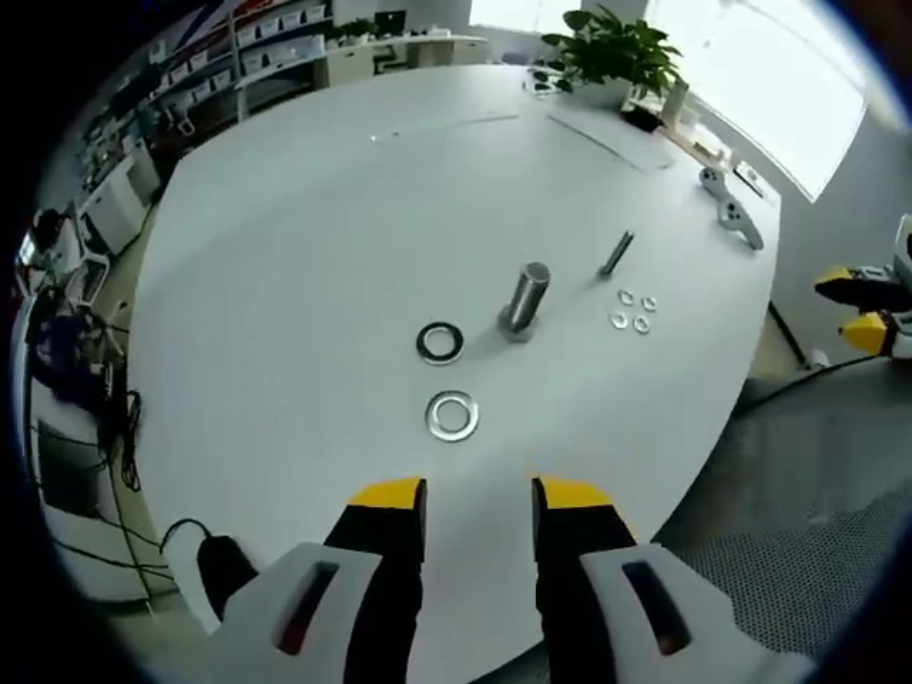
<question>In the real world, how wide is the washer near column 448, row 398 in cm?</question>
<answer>3.6 cm</answer>
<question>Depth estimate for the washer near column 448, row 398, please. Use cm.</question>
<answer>20.8 cm</answer>
